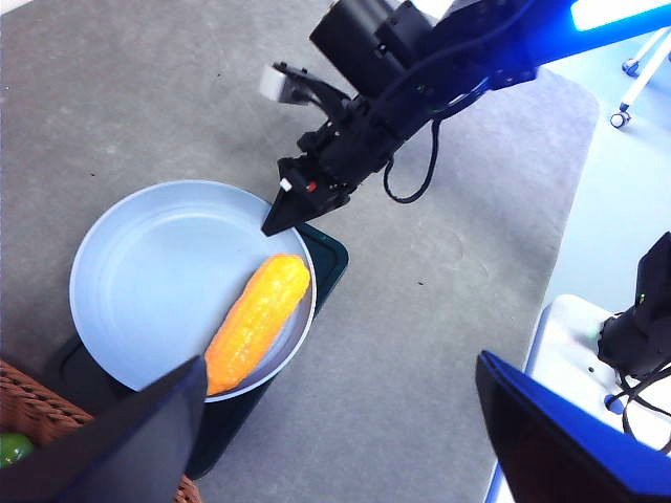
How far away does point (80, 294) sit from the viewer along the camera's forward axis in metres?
0.41

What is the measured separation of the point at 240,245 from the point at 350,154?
163 millimetres

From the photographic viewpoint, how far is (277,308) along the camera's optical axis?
0.42 m

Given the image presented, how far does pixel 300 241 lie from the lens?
478 millimetres

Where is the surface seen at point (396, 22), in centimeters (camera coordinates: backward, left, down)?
(-34.3, -3.8, -16.5)

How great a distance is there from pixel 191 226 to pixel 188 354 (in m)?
0.13

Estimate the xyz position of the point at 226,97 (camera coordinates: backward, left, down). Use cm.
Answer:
(-63.9, 15.6, -20.7)

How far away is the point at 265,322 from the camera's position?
41.7cm

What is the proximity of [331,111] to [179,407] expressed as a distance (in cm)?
32.4

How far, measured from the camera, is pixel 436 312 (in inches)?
19.95

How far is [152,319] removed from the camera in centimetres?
43.9

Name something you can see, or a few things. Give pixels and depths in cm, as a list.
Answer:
- plate (158,272): 46.4 cm
- corn (257,320): 41.4 cm

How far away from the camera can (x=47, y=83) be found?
594mm

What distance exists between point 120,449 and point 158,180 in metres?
0.50

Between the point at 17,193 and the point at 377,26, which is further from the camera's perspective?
the point at 17,193

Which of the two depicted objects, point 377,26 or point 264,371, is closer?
point 377,26

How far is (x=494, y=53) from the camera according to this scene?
1.014ft

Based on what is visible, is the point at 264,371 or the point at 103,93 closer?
the point at 264,371
